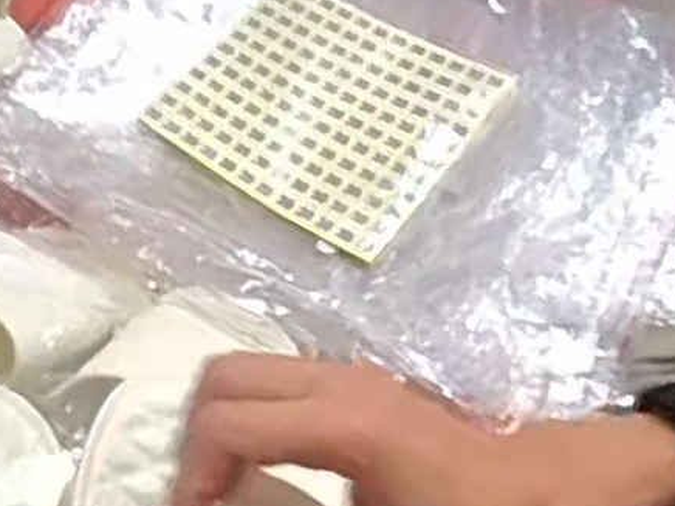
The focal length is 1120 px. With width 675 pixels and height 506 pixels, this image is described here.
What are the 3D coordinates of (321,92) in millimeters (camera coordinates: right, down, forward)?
(-10, -99, 686)

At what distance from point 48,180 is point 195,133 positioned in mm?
97

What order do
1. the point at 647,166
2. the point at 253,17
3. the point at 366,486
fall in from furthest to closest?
the point at 253,17 → the point at 647,166 → the point at 366,486

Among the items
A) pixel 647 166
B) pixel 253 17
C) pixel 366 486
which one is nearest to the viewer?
pixel 366 486

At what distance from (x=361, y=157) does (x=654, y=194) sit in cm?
16.8

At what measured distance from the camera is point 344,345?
22.90 inches

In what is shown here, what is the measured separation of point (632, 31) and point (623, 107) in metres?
0.05

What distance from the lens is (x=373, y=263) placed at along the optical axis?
618mm

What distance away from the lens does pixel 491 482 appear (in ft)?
1.22

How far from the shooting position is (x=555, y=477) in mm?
377

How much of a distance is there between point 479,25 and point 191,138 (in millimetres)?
195

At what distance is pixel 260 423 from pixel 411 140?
34.2cm

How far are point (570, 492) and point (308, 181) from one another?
317mm

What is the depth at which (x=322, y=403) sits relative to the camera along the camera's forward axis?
0.36 meters

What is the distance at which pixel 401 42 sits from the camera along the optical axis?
709 mm

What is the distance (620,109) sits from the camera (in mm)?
662

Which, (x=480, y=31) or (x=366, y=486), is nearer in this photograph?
(x=366, y=486)

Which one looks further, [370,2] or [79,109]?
[370,2]

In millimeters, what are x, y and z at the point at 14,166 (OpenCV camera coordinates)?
(-176, -47, 607)

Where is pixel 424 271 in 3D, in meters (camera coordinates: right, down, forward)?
(0.048, 0.010, 0.614)

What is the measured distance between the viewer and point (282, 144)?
26.06 inches

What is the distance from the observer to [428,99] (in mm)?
680
